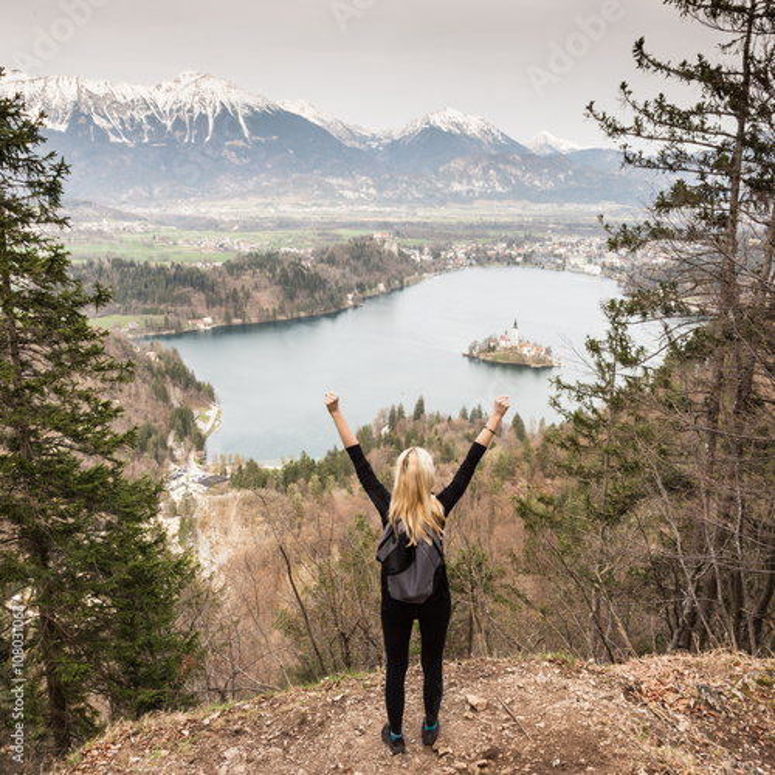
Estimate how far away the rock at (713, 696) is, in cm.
320.7
